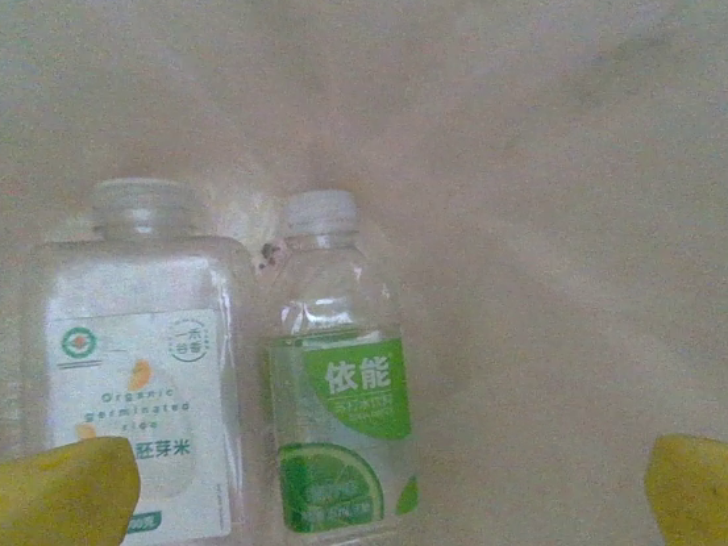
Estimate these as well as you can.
Question: For this image, is the camera closer to the white-label bottle near (137, 396) or not, when compared with the bin floor near (565, 212)?
Answer: Yes.

Question: Depth of the green-label bottle near (341, 409) from the viewer, in mm?
Answer: Approx. 207 millimetres.

Question: i need the depth for the spot at pixel (171, 280)
Use mm.
Answer: Approx. 205 millimetres.

